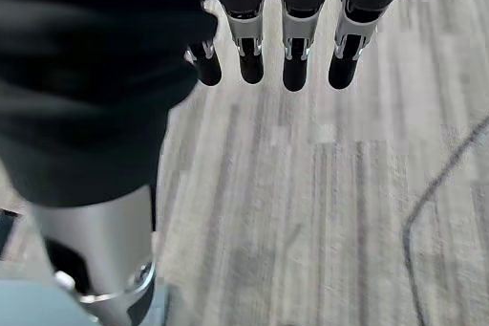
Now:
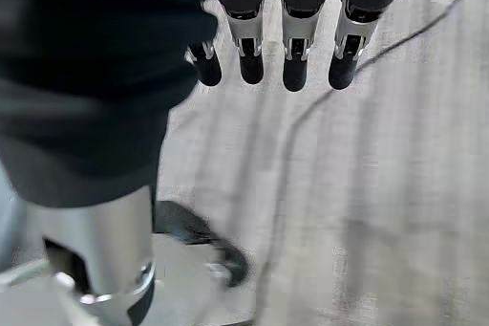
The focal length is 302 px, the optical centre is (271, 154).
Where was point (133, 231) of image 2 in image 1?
on the gripper
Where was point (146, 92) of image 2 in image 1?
on the gripper
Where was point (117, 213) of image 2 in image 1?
on the gripper
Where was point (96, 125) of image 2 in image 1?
on the gripper
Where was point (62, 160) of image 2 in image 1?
on the gripper
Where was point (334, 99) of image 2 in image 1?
[438, 189]
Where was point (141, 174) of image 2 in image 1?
on the gripper
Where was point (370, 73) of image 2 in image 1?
[467, 155]
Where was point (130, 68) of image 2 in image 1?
on the gripper
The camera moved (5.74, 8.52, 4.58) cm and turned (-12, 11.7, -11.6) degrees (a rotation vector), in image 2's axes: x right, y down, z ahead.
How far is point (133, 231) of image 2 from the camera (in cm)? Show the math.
Same point in image 1: it moves with the camera, so can't triangulate
Depth by eye: about 9.7 cm
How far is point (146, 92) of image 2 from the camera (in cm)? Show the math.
Same point in image 1: it moves with the camera, so can't triangulate
Depth by eye: about 6.8 cm
